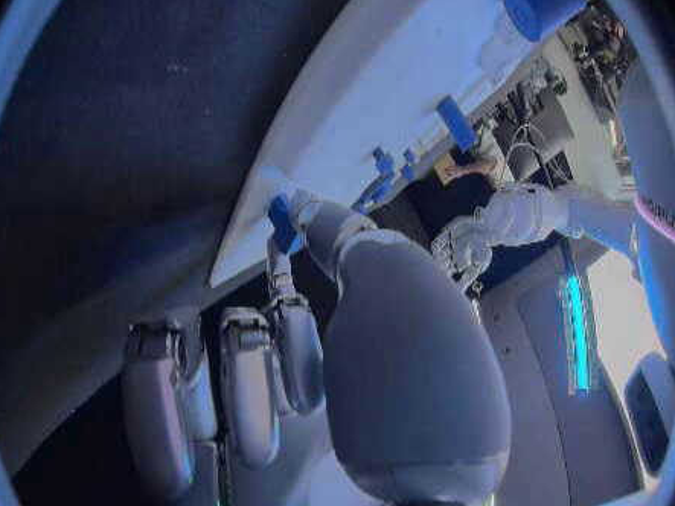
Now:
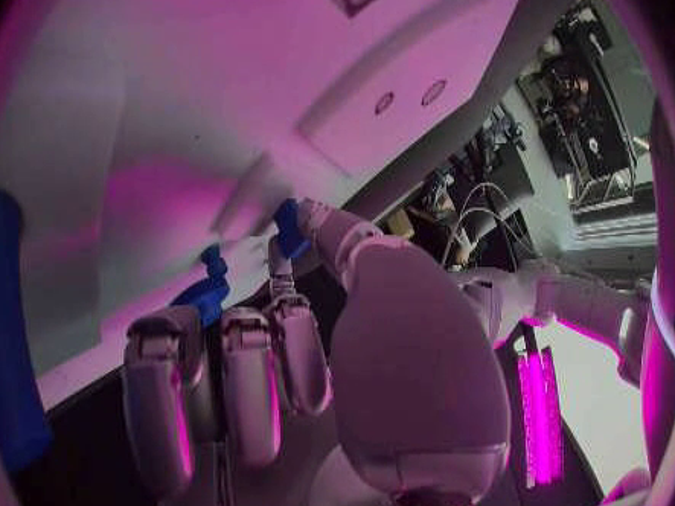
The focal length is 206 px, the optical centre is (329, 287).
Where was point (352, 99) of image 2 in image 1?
[474, 92]
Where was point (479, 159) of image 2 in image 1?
[519, 104]
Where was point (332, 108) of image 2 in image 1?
[469, 95]
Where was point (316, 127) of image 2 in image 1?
[463, 101]
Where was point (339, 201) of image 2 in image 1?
[442, 135]
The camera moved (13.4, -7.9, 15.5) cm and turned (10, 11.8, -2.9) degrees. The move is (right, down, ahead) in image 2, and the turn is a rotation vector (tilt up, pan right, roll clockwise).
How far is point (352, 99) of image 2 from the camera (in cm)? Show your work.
Same point in image 1: (474, 92)
Lens distortion: too large to triangulate
Depth ≈ 7.9 cm
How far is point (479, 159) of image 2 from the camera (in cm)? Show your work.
Same point in image 1: (519, 104)
Lens distortion: too large to triangulate
Depth ≈ 48.9 cm
